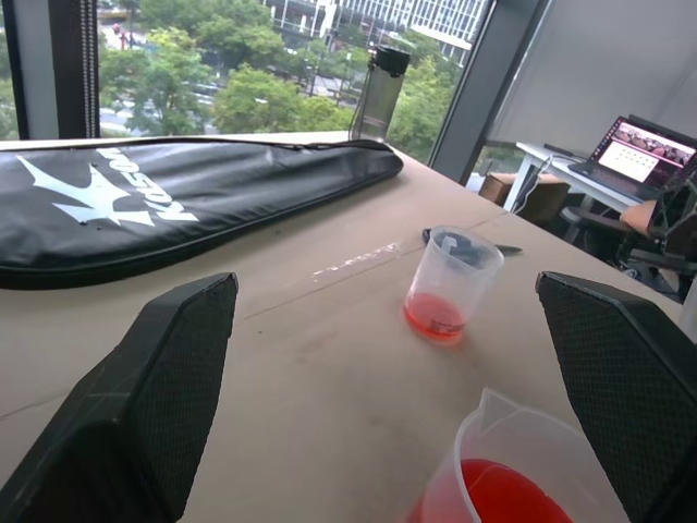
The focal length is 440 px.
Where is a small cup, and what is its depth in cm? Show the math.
Location: (449, 286)
Opposite edges: (432, 339), (471, 233)
Span in pixels = sqrt((471 - 432)^2 + (339 - 233)^2) = 113 px
Actual span: about 10.7 cm
Distance = focal length * actual span / span in pixels = 440 * 10.7 / 113 = 41.7 cm
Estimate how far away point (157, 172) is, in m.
0.460
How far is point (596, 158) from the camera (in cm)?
144.5
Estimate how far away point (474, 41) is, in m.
1.398
